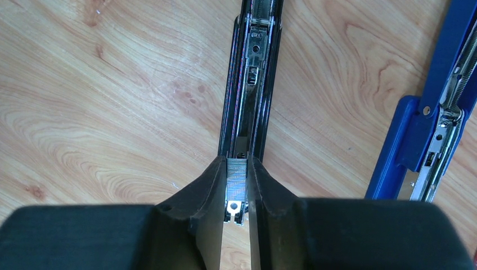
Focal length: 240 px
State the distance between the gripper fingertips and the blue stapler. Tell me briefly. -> Around 132 mm, I'd say.
